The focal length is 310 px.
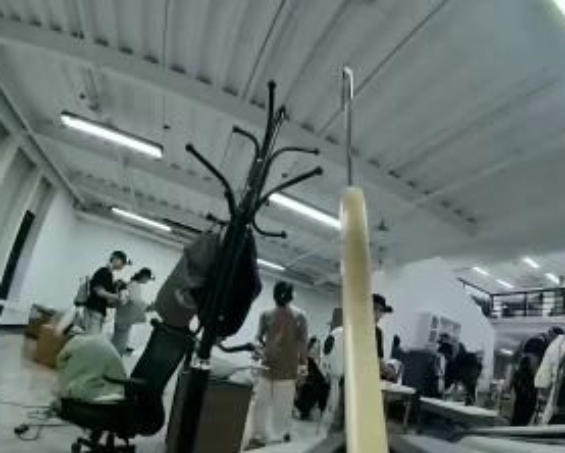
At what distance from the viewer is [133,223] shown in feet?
18.396

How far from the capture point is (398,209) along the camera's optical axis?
11.822 ft

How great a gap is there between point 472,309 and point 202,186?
4535 millimetres

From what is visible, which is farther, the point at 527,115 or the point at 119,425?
the point at 527,115

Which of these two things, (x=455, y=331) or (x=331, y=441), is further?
(x=455, y=331)

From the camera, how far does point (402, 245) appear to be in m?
4.403

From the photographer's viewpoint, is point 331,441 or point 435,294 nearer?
point 331,441

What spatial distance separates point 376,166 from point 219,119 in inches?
64.58

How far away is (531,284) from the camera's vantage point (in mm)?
3670

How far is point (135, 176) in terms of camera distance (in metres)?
4.782

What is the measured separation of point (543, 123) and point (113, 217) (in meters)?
6.226

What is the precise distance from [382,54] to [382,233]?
271.2 cm

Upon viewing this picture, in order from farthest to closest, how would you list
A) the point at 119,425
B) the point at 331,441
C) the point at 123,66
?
the point at 123,66
the point at 119,425
the point at 331,441

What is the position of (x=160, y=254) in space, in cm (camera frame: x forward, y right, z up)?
(558.1, -219.6, -44.4)

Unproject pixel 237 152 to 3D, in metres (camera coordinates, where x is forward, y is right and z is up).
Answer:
(3.657, -0.521, 0.853)

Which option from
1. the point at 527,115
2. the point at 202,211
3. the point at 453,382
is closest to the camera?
the point at 527,115

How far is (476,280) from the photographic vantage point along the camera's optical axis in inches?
162.56

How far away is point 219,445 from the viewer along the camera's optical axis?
1.717m

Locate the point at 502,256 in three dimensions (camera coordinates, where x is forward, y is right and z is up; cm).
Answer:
(351.7, 299.3, -31.1)

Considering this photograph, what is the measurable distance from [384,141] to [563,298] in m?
3.667

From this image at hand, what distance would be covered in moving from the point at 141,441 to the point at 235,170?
313.7 centimetres

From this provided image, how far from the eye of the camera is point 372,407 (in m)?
0.089

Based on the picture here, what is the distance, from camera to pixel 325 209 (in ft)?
14.211
